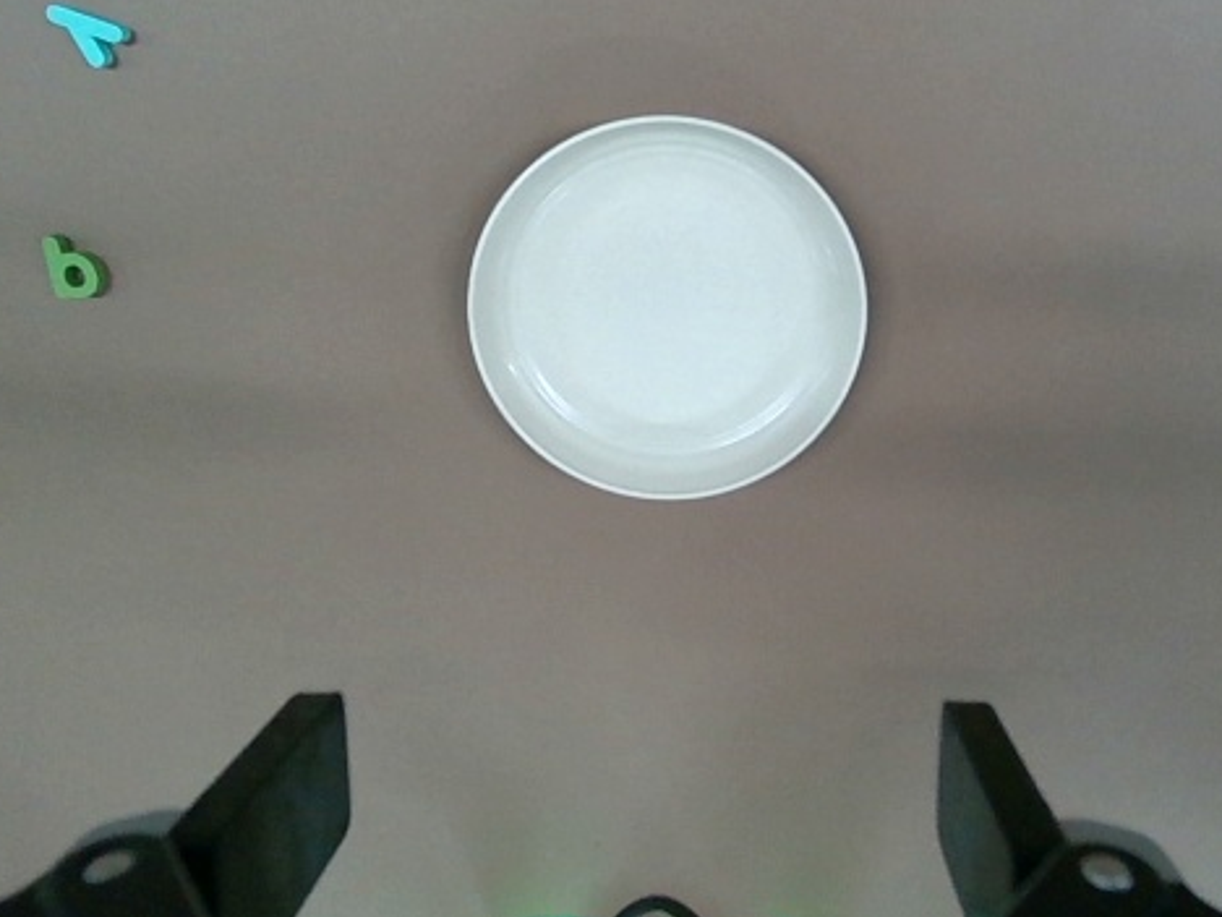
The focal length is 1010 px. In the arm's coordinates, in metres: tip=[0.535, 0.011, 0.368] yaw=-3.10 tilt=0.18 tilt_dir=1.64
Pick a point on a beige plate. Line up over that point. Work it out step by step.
Beige plate: at (667, 306)
Where the gripper would land: (686, 263)
Gap right in the picture ≈ -0.010 m
Gap up in the picture ≈ -0.023 m
Picture right, in the arm's axes = (cos(yaw), sin(yaw)) = (cos(-3.10), sin(-3.10)) = (-0.999, -0.042)
Picture up, in the arm's axes = (-sin(yaw), cos(yaw)) = (0.042, -0.999)
Move = gap right × picture right + gap up × picture up = -0.010 × (-0.999, -0.042) + (-0.023) × (0.042, -0.999) = (0.009, 0.023) m
New position = tip + move = (0.535, 0.011) + (0.009, 0.023) = (0.544, 0.034) m
Distance to move = √(0.009² + 0.023²) = 0.025 m
Lined up before moving (within 0.02 m)? 0.025 ≥ 0.02, so no
